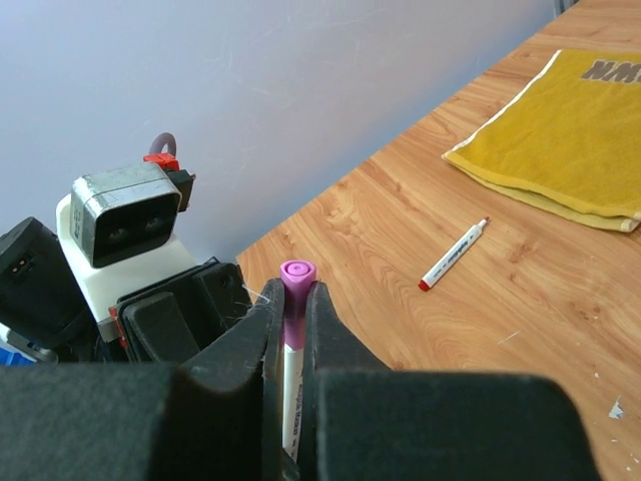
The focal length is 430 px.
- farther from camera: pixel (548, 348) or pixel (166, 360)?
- Pixel (548, 348) is the farther one.
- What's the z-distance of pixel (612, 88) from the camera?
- I'd say 50.8 cm.
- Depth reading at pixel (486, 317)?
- Pixel (486, 317) sits about 40.4 cm away.
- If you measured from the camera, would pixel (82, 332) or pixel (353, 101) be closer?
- Pixel (82, 332) is nearer.
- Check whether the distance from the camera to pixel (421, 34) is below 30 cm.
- No
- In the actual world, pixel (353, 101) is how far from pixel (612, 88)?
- Close to 33.9 cm.
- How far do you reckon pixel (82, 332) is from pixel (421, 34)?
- That's roughly 62.3 cm.
